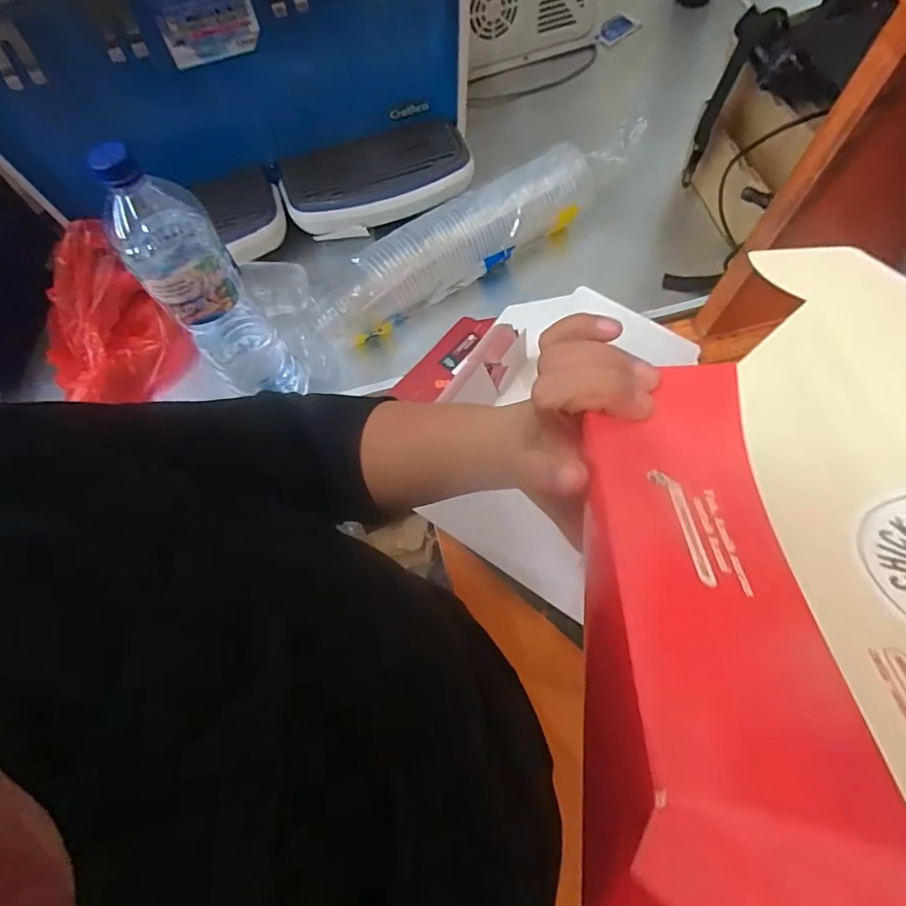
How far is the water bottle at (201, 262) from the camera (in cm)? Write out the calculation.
Edge pixels: (104, 143), (260, 393)
Physical span ≈ 30.0 cm
Apparent span = √((260 − 104)² + (393 − 143)²) = 295 px
Focal length ≈ 520 px
Distance = focal length × physical span / apparent span = 520 × 30.0 / 295 = 52.9 cm
